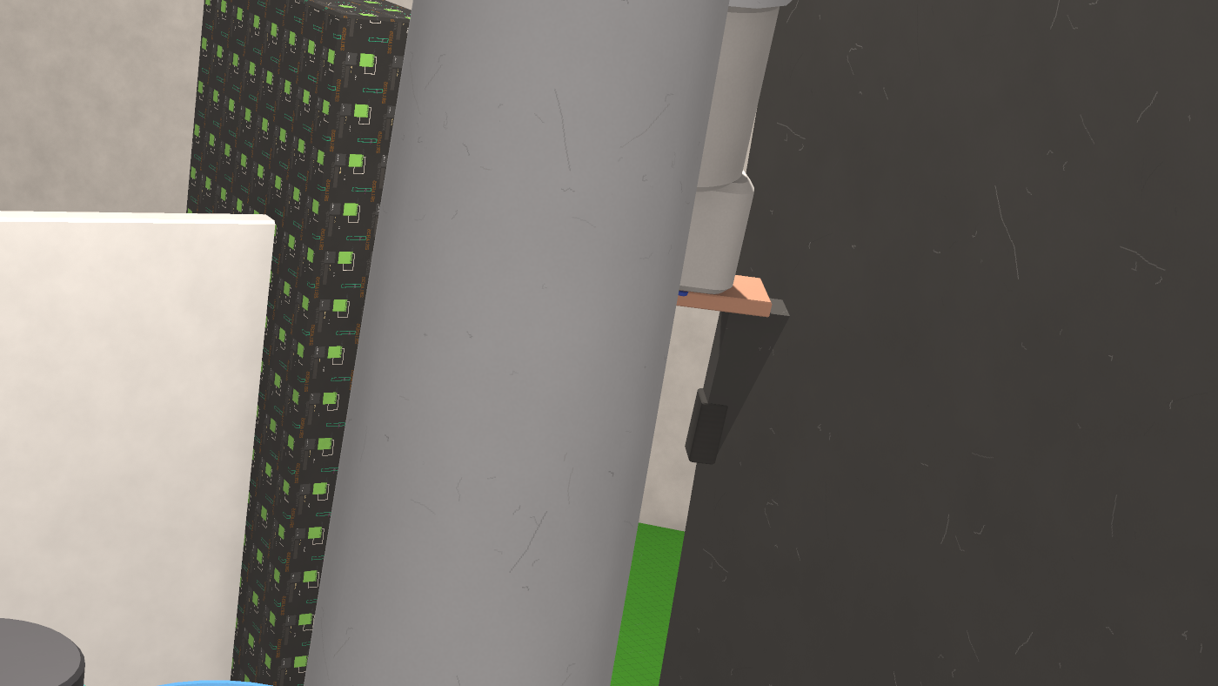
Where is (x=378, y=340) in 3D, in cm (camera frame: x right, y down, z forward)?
(-5.1, 0.0, 39.8)

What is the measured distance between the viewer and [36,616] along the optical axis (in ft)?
7.601

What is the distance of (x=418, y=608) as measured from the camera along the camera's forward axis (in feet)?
1.277

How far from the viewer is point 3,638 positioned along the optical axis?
0.782 meters

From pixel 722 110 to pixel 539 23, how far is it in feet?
0.772

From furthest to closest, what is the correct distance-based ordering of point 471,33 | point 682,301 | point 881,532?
point 881,532, point 682,301, point 471,33

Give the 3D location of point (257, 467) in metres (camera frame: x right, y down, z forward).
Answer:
(-0.461, 0.164, 2.390)

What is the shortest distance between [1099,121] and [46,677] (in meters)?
0.514

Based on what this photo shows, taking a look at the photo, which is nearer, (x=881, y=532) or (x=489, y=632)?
(x=489, y=632)

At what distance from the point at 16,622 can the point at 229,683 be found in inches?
6.16

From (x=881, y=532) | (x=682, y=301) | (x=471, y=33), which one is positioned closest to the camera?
(x=471, y=33)

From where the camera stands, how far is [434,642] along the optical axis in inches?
15.32

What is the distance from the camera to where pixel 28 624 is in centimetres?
79.8

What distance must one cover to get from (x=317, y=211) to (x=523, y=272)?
6.110 feet

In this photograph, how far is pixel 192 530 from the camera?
2.394 meters

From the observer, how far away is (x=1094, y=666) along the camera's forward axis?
32.41 inches

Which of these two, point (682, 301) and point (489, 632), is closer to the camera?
point (489, 632)

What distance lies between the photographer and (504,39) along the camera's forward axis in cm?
37.9

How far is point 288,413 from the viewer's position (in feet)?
7.542

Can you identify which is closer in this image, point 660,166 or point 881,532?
point 660,166

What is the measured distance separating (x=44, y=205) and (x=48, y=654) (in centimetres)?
315.3

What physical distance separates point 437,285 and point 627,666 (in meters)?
2.769

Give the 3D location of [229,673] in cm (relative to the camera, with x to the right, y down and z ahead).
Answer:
(-52.0, 45.2, 249.2)
